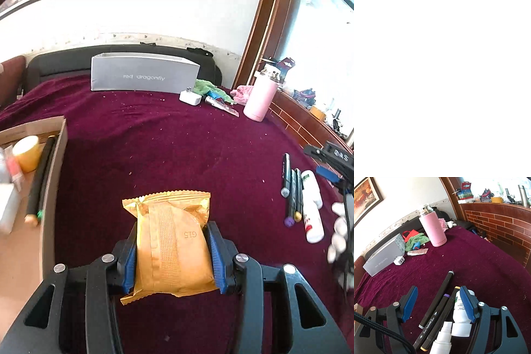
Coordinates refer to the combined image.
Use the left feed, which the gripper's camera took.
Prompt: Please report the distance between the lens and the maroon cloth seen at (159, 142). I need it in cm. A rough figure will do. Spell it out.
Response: Twenty-five centimetres

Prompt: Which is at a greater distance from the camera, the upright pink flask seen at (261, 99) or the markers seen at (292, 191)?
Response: The upright pink flask

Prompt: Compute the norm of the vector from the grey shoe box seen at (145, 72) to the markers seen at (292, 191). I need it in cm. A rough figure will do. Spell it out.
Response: Forty-one centimetres

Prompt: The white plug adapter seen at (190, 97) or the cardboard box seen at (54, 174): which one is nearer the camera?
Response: The cardboard box

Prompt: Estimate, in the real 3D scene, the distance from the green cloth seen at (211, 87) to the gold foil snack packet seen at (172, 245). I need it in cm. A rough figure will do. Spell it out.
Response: Fifty-five centimetres

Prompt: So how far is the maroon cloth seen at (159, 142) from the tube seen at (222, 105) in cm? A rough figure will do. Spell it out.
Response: Twenty-seven centimetres

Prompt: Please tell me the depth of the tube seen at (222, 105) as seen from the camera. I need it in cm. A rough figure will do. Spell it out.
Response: Forty-two centimetres

